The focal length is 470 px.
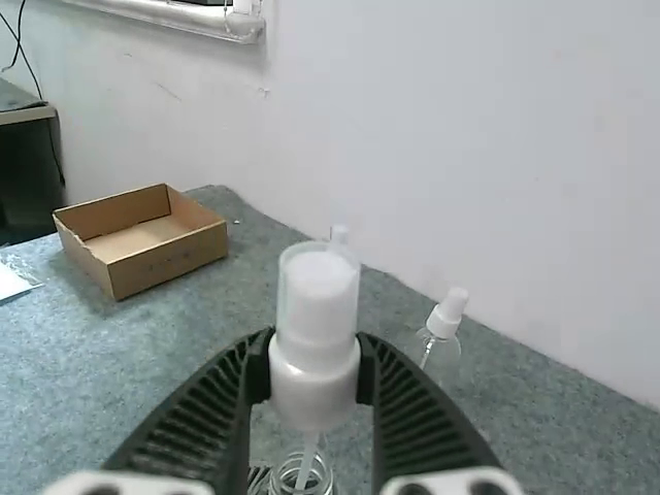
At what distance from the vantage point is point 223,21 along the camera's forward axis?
1.942 ft

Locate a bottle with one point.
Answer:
(299, 481)

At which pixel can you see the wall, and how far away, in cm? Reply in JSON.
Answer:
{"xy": [464, 134], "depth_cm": 44.5}

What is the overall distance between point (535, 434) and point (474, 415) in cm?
4.9

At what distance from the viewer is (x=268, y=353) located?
0.384 feet

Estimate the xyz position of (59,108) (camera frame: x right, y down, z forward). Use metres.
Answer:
(-0.627, -0.320, 1.099)

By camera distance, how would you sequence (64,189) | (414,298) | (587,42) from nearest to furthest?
(587,42)
(414,298)
(64,189)

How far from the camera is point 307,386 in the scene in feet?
0.359

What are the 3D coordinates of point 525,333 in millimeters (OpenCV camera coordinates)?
(203, 91, 477)

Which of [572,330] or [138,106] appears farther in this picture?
[138,106]

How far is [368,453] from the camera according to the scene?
360 millimetres

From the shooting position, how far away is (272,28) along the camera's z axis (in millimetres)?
560

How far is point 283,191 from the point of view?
0.657m

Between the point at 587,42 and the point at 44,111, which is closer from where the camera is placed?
the point at 587,42

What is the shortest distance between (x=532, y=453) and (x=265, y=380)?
1.099 ft

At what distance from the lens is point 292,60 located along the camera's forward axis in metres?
0.558

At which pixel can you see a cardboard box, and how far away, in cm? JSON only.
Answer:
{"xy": [170, 258], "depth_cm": 51.9}

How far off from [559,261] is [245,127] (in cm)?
44.1

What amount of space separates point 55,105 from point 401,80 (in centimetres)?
97.0

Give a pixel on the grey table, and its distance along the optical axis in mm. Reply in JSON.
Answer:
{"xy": [84, 352], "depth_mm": 441}

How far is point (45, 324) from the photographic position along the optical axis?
46.9 centimetres
